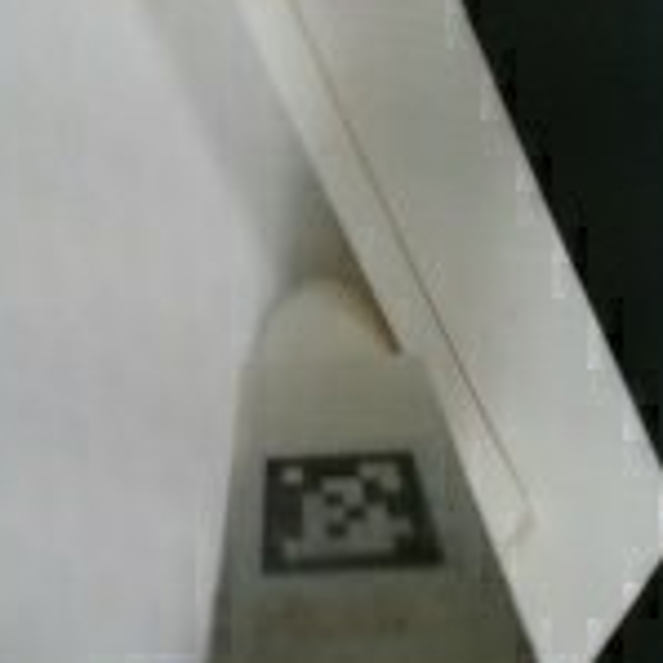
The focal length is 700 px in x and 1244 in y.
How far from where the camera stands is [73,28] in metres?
0.133

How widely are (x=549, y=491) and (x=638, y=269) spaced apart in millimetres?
42

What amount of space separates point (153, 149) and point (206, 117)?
1.1 cm

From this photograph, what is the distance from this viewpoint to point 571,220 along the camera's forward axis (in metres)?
0.147

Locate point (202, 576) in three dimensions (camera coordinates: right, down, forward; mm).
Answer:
(-28, 30, 150)

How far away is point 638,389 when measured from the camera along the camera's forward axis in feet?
0.504

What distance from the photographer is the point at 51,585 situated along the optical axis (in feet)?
0.486

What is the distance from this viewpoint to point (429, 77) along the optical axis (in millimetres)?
114

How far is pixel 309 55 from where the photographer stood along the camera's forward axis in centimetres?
11.2

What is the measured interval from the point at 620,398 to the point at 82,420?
0.104 metres

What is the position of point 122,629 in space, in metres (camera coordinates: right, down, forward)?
(-0.045, 0.036, 0.151)

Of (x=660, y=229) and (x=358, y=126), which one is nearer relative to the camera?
(x=358, y=126)

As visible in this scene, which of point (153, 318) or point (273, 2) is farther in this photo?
point (153, 318)

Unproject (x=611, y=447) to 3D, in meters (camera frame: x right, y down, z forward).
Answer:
(0.049, 0.011, 0.125)

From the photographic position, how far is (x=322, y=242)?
0.142 metres

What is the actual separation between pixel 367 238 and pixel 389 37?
18mm

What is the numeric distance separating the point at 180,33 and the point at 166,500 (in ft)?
0.178

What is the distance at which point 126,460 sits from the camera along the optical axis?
146 mm

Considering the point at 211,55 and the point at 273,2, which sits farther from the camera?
the point at 211,55

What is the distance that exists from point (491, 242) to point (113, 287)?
0.243 ft

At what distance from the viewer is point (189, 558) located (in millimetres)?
150
